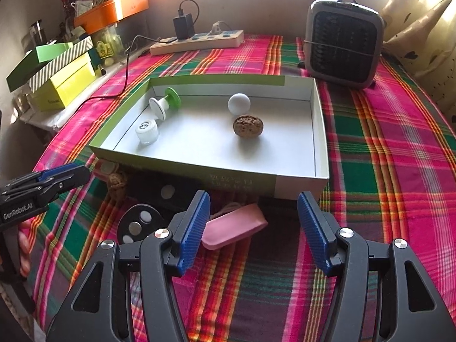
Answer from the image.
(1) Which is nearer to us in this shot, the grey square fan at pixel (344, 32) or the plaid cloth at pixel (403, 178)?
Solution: plaid cloth
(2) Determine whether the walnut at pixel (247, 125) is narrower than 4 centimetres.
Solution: Yes
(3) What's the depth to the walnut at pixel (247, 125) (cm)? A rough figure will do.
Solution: 18
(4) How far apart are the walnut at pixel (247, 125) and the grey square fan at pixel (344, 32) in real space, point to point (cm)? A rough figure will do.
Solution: 19
